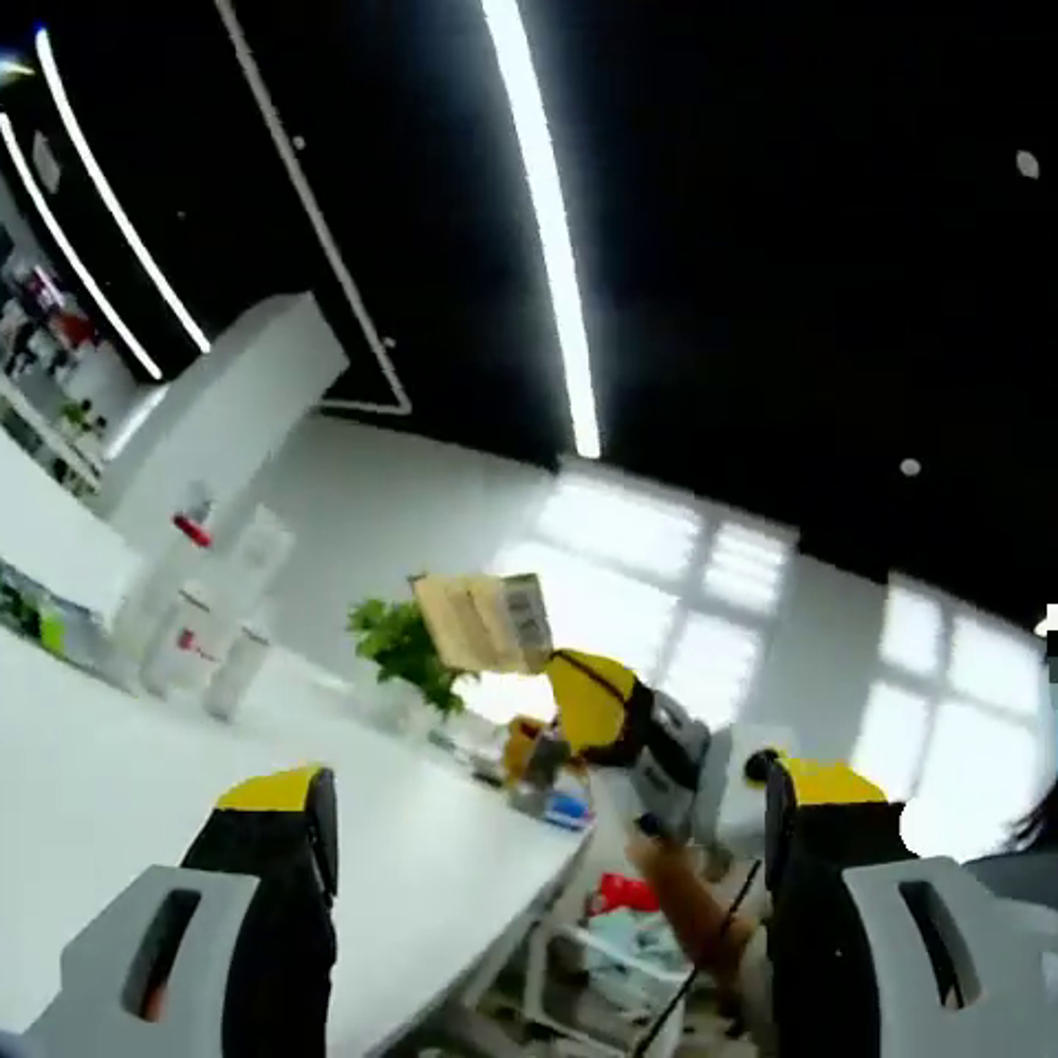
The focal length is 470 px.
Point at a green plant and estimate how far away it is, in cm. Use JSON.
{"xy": [393, 638], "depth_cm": 103.1}
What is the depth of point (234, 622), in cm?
38.2
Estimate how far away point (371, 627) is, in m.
1.112
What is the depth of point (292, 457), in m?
3.758
